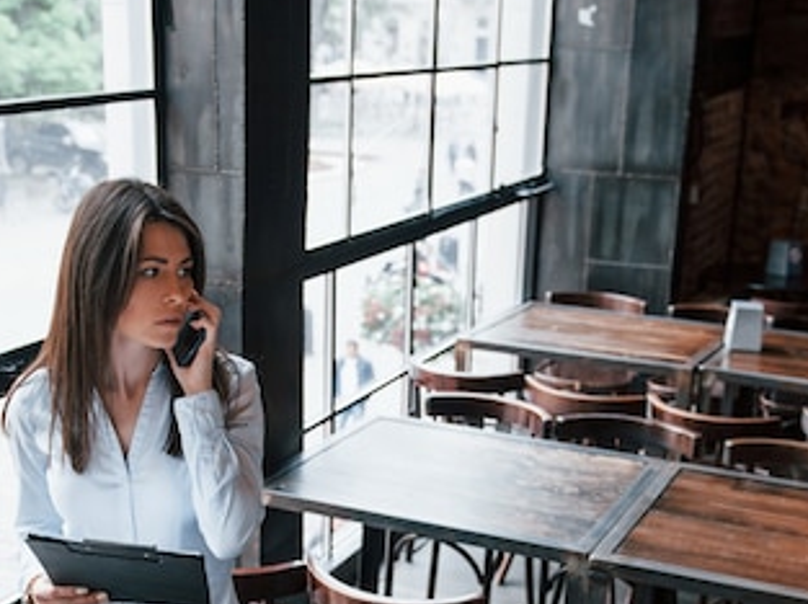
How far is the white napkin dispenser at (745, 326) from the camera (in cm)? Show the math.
Endpoints: (745, 300), (745, 352)
Actual span ~ 20.5 cm
Span in the image = 352 - 300 = 52 px
Focal length ~ 1360 px
Depth = focal length * actual span / span in the image = 1360 * 20.5 / 52 = 536.2 cm
